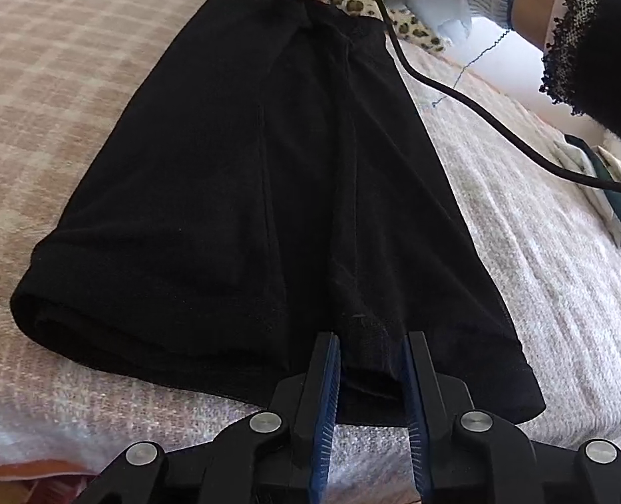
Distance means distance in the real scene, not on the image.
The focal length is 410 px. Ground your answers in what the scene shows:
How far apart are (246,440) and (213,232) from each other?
107mm

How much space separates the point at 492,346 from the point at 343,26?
1.409 feet

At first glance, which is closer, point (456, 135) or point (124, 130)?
point (124, 130)

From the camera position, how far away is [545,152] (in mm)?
544

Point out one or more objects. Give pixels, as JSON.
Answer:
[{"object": "black garment", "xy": [258, 195]}, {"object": "black cable", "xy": [511, 135]}]

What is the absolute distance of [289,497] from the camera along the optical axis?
2.59 inches

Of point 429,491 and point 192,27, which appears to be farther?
point 192,27

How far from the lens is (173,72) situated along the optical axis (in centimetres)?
24.9

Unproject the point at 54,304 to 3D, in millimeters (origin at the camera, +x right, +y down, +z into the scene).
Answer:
(-92, 19, 124)

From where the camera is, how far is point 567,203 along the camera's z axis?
449 mm

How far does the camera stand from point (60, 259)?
132 millimetres

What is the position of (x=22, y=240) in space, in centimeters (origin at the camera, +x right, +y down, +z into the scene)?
(-13.9, -0.4, 15.9)

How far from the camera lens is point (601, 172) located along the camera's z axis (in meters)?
0.482

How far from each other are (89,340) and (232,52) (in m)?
0.260

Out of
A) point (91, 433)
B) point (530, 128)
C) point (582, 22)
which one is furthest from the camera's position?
point (530, 128)

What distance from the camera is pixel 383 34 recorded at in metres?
0.501

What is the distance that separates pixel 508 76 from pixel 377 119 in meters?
0.601

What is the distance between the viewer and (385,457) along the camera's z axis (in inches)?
6.16
